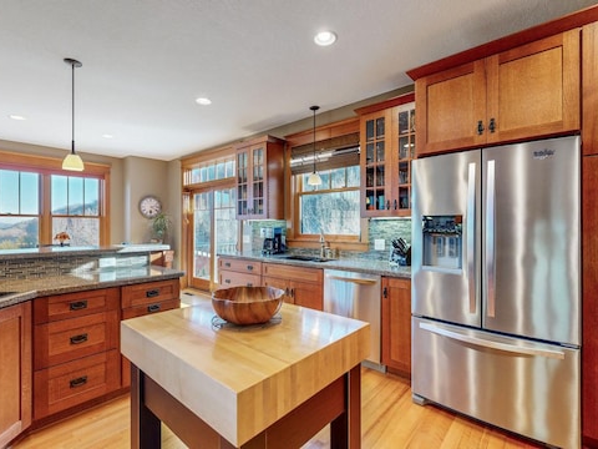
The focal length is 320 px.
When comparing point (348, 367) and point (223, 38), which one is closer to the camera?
point (348, 367)

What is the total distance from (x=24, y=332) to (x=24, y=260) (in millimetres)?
697

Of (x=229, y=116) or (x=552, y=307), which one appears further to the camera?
(x=229, y=116)

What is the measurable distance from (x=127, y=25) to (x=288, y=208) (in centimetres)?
263

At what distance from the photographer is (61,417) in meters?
2.11

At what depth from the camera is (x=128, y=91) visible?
3.24m

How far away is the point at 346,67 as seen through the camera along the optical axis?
9.05 feet

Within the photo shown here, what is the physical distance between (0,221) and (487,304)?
22.6 feet

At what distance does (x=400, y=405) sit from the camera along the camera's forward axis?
2.28 meters

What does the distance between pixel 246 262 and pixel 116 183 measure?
413 cm

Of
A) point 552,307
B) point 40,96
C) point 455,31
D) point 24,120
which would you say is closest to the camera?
point 552,307

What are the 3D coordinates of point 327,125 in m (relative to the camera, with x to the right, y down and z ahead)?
(0.34, -1.19, 3.83)

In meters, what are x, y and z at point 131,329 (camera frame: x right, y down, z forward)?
(-0.63, 0.39, 1.20)

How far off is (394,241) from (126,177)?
218 inches

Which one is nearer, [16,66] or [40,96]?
[16,66]

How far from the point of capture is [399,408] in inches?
88.4

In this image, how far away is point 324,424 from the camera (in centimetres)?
110

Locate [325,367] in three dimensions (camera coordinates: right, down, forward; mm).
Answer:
(86, 451, 1008)

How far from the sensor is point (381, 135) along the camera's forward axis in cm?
308

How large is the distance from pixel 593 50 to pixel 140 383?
2.75 metres

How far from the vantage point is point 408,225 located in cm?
316

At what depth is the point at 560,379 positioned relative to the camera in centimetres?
177

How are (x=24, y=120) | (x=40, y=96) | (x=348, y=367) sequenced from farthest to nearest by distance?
(x=24, y=120) > (x=40, y=96) > (x=348, y=367)
